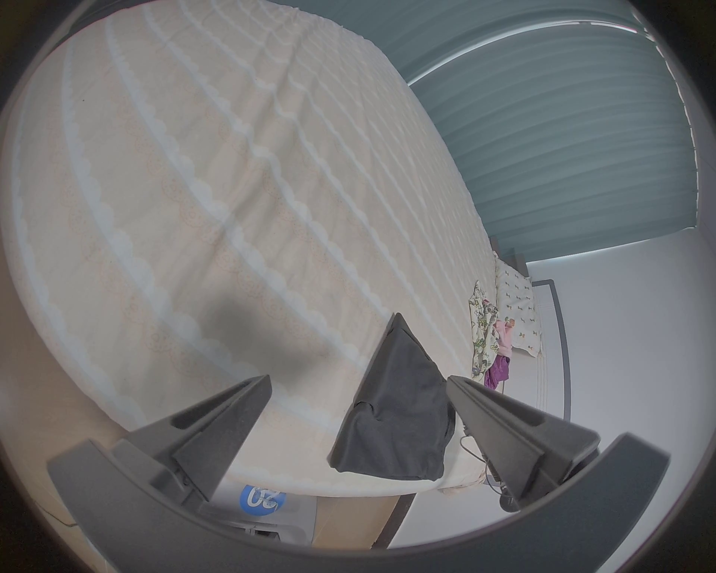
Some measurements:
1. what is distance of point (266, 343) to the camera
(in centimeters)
approx. 15 cm
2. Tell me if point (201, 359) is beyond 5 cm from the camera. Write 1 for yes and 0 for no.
1
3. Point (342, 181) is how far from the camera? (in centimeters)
approx. 24 cm
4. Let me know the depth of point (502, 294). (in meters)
approx. 1.07 m
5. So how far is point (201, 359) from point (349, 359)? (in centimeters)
approx. 15 cm
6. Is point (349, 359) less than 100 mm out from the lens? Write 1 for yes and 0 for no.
0
